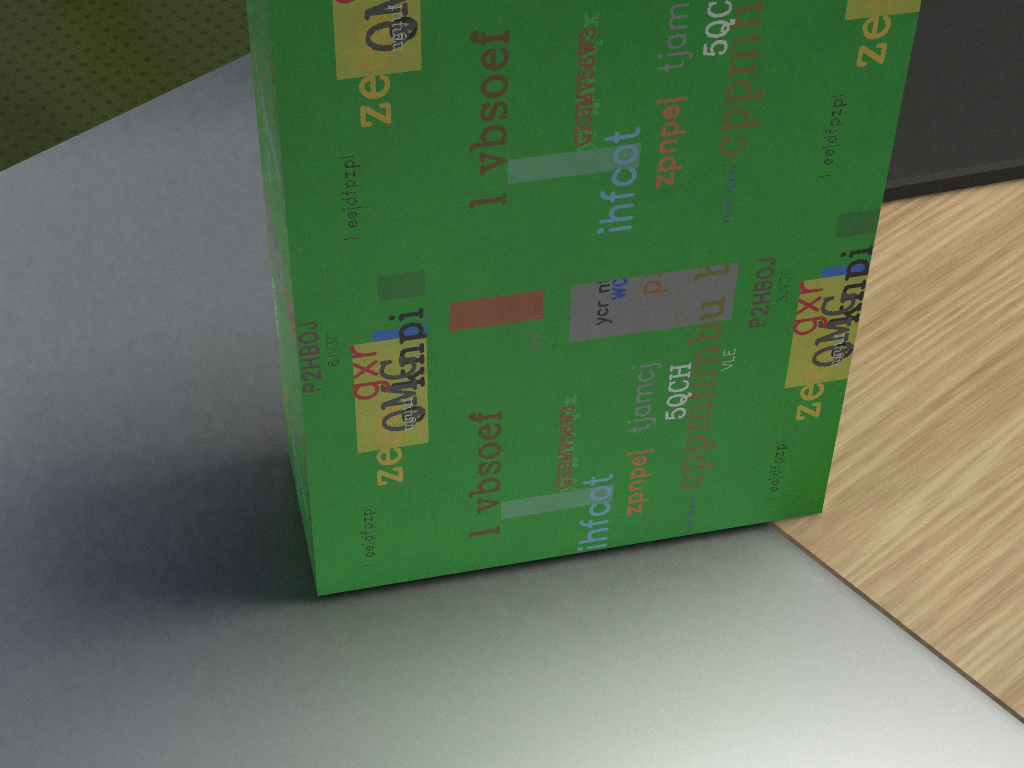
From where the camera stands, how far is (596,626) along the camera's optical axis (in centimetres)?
54.9

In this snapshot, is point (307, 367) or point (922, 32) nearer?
point (307, 367)

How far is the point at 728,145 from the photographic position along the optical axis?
0.47 metres

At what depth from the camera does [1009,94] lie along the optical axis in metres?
0.72

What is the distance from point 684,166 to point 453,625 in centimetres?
15.8

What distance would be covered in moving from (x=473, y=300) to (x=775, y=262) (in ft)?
0.27

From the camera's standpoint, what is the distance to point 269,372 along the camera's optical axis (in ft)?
2.04

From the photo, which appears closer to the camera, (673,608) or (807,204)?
(807,204)

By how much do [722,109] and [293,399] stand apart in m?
0.15

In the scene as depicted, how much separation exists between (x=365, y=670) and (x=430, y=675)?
0.061ft

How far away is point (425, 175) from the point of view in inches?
17.90

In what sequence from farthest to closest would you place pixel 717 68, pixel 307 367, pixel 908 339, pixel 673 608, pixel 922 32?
pixel 922 32 → pixel 908 339 → pixel 673 608 → pixel 307 367 → pixel 717 68

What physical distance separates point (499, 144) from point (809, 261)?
0.326 ft

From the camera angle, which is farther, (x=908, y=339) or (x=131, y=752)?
(x=908, y=339)

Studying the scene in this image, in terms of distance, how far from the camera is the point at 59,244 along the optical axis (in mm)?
668

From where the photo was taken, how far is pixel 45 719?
0.52 m

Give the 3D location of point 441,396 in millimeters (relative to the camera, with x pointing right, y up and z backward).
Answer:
(-19, -3, -507)

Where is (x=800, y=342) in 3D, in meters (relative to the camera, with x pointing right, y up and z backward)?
(0.080, 0.011, -0.524)

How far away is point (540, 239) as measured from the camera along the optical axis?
1.565ft

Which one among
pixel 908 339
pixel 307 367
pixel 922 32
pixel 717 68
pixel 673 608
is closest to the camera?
pixel 717 68

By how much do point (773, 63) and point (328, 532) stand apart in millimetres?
182

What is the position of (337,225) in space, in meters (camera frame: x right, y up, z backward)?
(-0.042, 0.038, -0.459)

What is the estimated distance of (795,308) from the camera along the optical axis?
0.52m
